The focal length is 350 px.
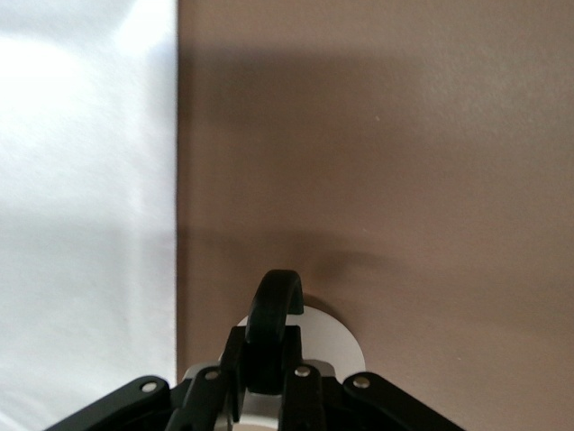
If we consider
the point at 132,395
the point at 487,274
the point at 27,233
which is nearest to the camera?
the point at 132,395

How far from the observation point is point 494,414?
231mm

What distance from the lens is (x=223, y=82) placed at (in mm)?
193

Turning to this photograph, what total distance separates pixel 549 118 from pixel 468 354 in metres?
0.147

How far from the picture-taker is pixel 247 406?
0.425 ft

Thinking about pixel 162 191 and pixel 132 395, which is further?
pixel 162 191

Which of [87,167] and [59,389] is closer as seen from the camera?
[87,167]

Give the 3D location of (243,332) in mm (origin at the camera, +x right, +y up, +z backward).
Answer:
(-19, -51, -151)

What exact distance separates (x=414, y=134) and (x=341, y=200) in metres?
0.053

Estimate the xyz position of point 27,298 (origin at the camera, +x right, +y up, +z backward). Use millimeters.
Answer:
(-204, -66, -273)

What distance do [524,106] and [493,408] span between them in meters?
0.194

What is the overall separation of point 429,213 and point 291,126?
0.300ft

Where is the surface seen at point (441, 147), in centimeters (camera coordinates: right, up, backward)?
(8.2, 3.6, -18.3)

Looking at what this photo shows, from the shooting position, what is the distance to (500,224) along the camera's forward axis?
0.626 ft

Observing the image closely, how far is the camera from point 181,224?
22.7 centimetres

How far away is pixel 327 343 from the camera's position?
0.199m

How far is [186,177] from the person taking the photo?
0.216 metres

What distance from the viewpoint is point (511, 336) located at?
0.211 metres

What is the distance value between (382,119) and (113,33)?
0.511ft

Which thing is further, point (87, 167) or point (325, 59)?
point (87, 167)

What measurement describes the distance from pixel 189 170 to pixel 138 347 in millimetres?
151

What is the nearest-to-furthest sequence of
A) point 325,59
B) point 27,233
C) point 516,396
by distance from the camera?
point 325,59 → point 516,396 → point 27,233

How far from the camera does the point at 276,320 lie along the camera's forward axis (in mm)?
135
